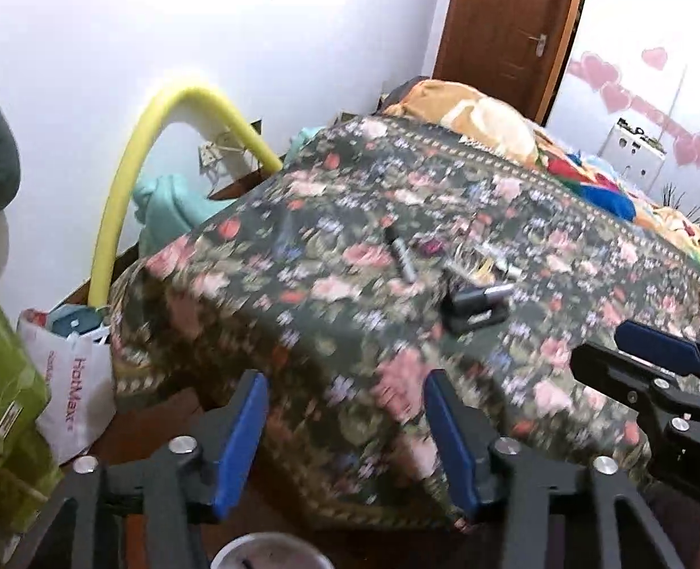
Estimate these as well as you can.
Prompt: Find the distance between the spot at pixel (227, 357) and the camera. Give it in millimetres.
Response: 329 mm

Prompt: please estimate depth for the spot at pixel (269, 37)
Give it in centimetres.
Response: 98.4 cm

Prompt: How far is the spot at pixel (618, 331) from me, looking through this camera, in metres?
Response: 0.150 m

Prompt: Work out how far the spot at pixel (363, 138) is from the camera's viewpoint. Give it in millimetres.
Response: 584 mm

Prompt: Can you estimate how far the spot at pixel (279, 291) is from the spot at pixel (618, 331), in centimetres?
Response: 27.6 cm

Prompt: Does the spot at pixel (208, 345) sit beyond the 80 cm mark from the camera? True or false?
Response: false

